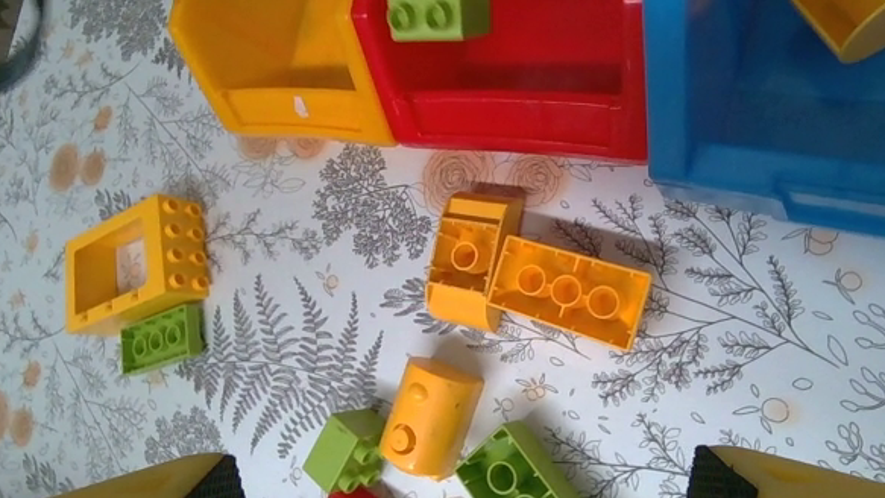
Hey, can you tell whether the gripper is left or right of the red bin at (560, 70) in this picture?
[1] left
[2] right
1
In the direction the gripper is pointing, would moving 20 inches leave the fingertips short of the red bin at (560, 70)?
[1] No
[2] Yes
1
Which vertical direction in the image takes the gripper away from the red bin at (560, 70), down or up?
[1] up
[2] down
2
